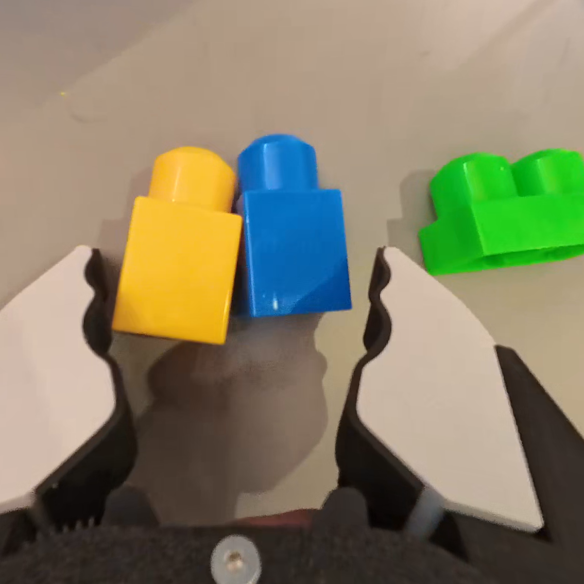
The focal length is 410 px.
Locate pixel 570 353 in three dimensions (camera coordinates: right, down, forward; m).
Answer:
(0.114, 0.025, 0.192)

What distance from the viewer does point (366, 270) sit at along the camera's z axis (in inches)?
6.56

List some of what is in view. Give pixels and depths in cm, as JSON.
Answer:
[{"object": "green block", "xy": [528, 209], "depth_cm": 15.0}, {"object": "yellow block", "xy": [177, 271], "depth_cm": 11.4}, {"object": "blue block", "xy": [292, 252], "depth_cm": 12.5}]

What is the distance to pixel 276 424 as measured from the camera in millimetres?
152

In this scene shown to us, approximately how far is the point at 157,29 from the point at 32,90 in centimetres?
5.1

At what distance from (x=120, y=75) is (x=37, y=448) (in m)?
0.132

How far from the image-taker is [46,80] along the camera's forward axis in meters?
0.132

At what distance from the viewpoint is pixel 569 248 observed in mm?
183

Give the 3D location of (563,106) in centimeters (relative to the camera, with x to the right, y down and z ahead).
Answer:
(11.9, -8.4, 19.9)

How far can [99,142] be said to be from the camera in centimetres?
13.7

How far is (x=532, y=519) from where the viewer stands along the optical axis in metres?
0.064

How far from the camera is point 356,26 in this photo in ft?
0.559

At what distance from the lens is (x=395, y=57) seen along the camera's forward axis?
17.5 cm
